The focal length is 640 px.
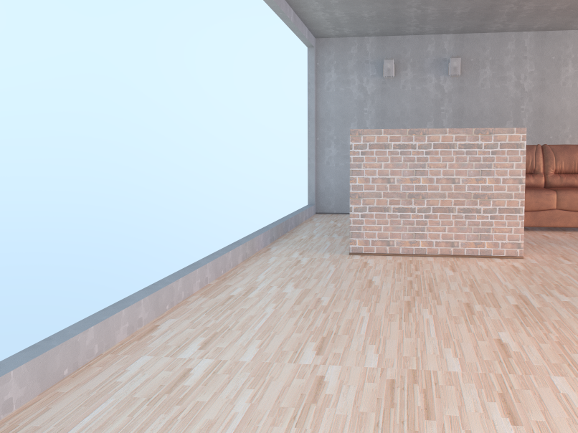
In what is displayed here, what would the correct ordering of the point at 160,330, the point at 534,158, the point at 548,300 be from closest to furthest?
the point at 160,330 < the point at 548,300 < the point at 534,158

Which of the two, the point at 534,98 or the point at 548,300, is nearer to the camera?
the point at 548,300

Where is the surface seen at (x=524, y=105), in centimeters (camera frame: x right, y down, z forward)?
(316, -150, 844)

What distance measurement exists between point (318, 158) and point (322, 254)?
3765mm

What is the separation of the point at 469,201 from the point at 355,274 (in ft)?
4.27

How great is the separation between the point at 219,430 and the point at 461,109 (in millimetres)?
7398

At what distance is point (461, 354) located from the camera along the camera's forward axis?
2695mm

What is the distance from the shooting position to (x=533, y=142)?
8462mm

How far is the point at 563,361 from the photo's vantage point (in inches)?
102

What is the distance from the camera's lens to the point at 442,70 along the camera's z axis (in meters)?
8.59

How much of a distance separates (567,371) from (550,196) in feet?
15.7

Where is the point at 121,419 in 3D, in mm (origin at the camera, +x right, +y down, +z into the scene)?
(-540, 653, 2078)

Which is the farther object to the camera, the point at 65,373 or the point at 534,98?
the point at 534,98

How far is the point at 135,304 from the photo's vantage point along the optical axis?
3.10 meters

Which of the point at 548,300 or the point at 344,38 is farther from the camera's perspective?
the point at 344,38

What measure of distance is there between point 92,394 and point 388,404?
1046 mm

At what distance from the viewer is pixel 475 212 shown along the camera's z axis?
203 inches

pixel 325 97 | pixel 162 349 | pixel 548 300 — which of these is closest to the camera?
pixel 162 349

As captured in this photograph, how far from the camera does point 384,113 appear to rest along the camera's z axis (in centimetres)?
879

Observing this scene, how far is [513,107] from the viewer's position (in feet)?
27.8

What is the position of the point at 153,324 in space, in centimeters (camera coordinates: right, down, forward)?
(-68, 54, 322)

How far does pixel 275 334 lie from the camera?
3.02 meters

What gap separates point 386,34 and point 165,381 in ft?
23.2
